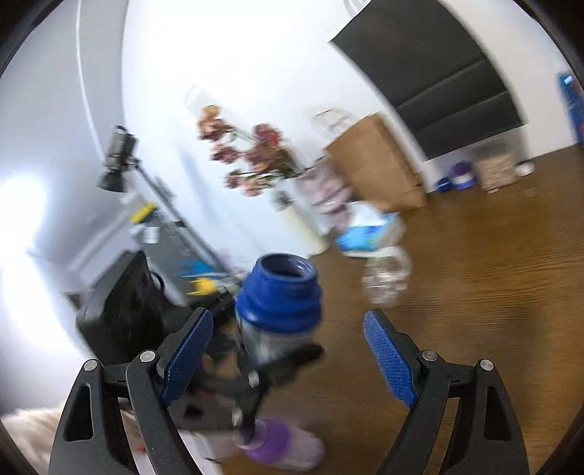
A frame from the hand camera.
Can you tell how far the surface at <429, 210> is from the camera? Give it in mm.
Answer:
452
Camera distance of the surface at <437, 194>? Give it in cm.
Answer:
46.9
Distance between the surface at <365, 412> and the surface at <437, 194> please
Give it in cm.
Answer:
51.4
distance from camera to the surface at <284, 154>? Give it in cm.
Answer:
61.2
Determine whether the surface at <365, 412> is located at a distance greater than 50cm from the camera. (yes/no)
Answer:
No
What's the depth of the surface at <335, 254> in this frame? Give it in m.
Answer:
0.637
